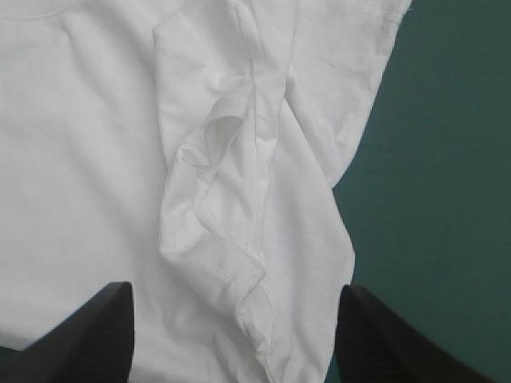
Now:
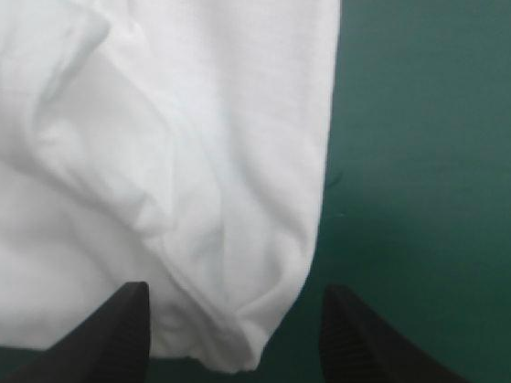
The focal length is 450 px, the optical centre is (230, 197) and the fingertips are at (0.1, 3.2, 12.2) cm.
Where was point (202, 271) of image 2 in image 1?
[278, 376]
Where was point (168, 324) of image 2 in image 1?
out of view
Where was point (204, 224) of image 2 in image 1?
[283, 354]
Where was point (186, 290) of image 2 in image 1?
[270, 382]
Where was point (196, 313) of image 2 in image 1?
out of view
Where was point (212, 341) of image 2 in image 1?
out of view
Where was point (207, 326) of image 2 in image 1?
out of view
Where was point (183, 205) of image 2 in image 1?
[275, 344]
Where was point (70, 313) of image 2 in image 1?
[199, 380]
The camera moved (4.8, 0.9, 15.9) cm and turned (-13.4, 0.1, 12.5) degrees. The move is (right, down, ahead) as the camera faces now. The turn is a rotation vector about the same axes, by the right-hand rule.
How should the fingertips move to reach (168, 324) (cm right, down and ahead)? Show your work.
Match in image 1: out of view, so can't triangulate
Depth: about 14.1 cm
Right of the camera = (x - centre x) * depth / focal length = (168 - 230) * 14.1 / 450 = -1.9 cm
Down from the camera = (y - centre y) * depth / focal length = (324 - 197) * 14.1 / 450 = 4.0 cm
Offset = (right, down, depth) - fingertips = (-1.9, 4.0, 14.1) - (0.1, 3.2, 12.2) = (-2.0, 0.8, 1.9) cm
Would the fingertips close on that exact spot? maybe
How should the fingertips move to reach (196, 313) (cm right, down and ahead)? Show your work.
Match in image 1: out of view, so can't triangulate
Depth: about 13.5 cm
Right of the camera = (x - centre x) * depth / focal length = (196 - 230) * 13.5 / 450 = -1.0 cm
Down from the camera = (y - centre y) * depth / focal length = (313 - 197) * 13.5 / 450 = 3.5 cm
Offset = (right, down, depth) - fingertips = (-1.0, 3.5, 13.5) - (0.1, 3.2, 12.2) = (-1.1, 0.3, 1.3) cm
Would the fingertips close on that exact spot? maybe
